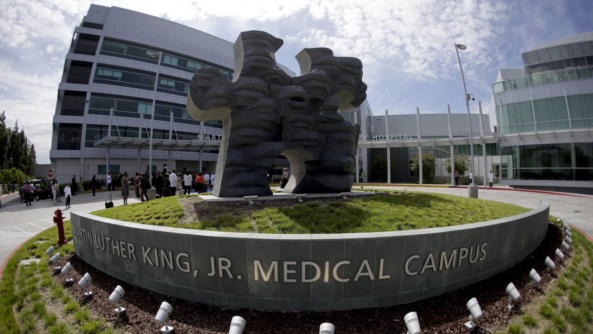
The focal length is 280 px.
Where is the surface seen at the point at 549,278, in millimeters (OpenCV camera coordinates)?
(6039, 2646, 6781)

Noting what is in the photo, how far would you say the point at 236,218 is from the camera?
776cm

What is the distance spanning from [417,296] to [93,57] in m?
47.0

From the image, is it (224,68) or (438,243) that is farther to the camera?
(224,68)

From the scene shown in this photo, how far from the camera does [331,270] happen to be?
4.94 metres

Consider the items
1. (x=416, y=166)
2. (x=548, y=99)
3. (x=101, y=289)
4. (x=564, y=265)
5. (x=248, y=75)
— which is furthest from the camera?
(x=416, y=166)

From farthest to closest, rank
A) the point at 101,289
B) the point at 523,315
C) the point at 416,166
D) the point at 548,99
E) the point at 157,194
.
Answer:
the point at 416,166 > the point at 548,99 > the point at 157,194 > the point at 101,289 > the point at 523,315

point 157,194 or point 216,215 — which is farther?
point 157,194

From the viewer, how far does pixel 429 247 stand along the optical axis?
540 centimetres

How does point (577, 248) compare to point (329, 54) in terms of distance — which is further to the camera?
point (329, 54)

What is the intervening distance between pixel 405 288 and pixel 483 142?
32530mm

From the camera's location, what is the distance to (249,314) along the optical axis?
4961 millimetres

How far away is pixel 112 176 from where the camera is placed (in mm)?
30078

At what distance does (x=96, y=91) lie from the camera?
3691cm

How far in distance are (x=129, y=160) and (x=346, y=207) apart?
39.1 metres

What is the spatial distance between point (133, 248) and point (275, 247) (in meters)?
3.39

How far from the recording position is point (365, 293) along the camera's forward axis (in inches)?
200

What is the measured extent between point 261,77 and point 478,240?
9524 millimetres

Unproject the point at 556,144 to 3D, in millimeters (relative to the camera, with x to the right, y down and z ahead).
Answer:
(25476, -2246, 27844)

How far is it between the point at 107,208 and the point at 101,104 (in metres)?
29.8

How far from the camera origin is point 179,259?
5500mm

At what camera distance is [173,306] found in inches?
209

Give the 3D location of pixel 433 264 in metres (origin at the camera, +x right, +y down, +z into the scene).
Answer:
(2.63, 1.86, 5.46)
